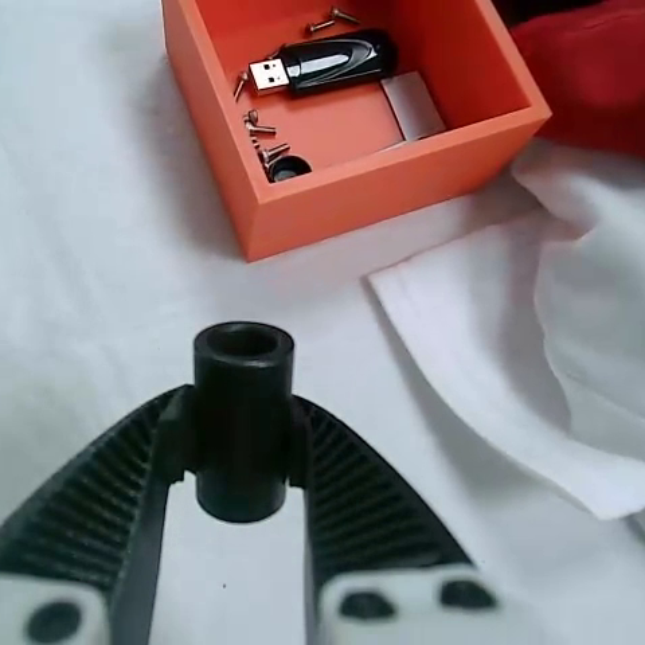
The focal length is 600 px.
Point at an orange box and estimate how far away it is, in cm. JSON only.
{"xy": [383, 174], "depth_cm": 19.6}
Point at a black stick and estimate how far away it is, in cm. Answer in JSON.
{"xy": [323, 61], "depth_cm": 24.2}
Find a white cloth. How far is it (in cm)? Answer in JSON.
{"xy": [573, 363], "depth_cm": 20.5}
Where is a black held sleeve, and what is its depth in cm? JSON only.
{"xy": [243, 403], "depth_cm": 12.5}
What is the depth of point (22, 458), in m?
0.20
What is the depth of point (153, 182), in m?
0.24
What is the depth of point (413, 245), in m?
0.24
